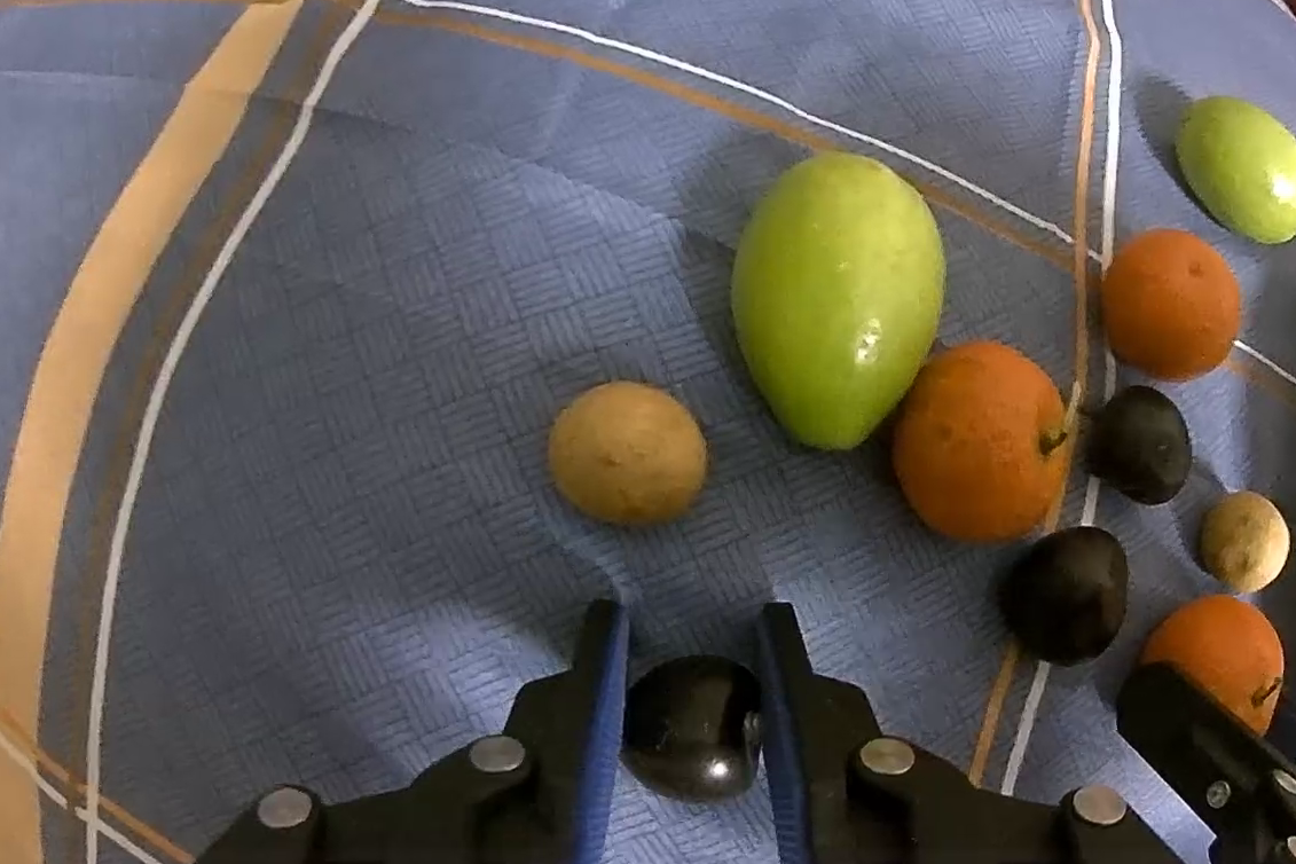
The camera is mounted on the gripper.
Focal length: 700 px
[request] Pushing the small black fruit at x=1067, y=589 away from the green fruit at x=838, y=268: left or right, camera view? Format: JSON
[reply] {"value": "right"}
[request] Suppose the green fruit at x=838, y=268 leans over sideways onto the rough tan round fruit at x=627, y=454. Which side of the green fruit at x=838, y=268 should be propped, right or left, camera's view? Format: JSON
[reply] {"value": "left"}
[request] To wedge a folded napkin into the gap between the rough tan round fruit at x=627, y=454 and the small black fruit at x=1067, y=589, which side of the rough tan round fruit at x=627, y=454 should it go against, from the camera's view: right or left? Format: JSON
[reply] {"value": "right"}
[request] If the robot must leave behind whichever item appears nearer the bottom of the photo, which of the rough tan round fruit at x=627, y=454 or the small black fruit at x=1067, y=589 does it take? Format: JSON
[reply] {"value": "the rough tan round fruit"}
